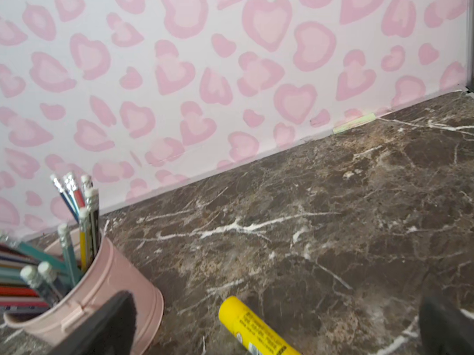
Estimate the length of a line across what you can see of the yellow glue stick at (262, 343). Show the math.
True size ≈ 2.6 cm
Edge pixels: (252, 354), (274, 332)
Size in the image = √((274 - 252)² + (354 - 332)²) = 31 px
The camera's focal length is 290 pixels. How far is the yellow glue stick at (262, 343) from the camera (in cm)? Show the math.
Depth = focal length × true size / size in the image = 290 × 2.6 / 31 = 24.3 cm
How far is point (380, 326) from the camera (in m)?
0.261
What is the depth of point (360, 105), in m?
0.512
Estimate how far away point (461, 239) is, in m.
0.294
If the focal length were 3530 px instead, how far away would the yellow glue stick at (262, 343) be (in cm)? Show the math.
Depth = focal length × true size / size in the image = 3530 × 2.6 / 31 = 296.1 cm
